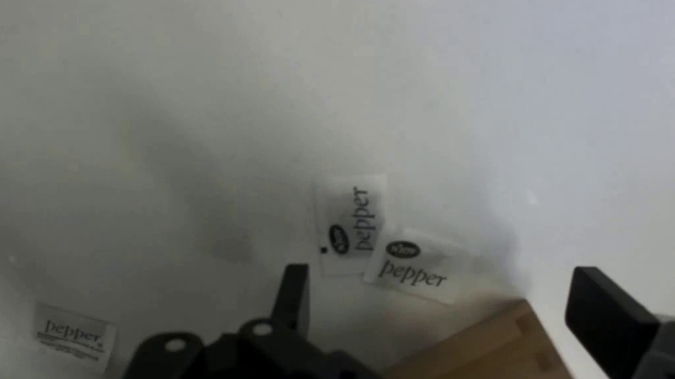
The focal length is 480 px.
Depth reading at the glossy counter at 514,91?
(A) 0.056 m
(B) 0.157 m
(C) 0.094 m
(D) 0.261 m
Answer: B
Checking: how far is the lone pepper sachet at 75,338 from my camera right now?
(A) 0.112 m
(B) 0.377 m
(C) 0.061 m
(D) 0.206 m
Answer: D
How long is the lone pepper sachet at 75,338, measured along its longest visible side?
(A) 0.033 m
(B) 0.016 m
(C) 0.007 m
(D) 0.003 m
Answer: A
